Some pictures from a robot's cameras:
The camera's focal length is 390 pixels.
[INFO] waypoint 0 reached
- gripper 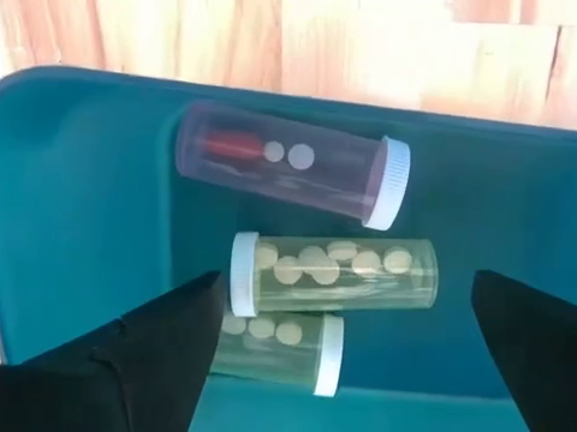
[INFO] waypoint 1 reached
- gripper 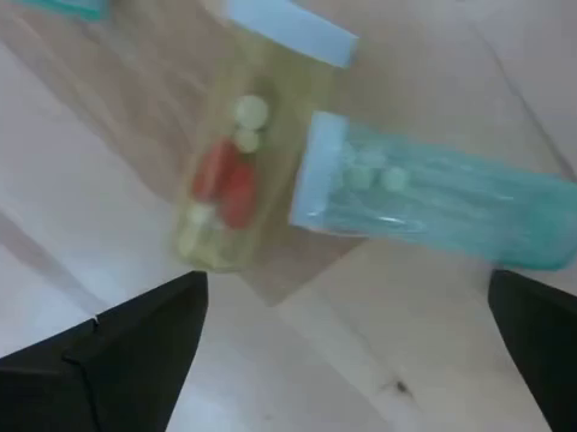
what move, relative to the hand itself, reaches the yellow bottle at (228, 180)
Left: 0.032 m, then up: 0.030 m, then forward: 0.001 m
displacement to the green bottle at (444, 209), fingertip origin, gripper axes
Right: 0.020 m, then up: 0.026 m, then back: 0.011 m
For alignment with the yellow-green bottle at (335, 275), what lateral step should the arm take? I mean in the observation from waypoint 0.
Left: 0.003 m
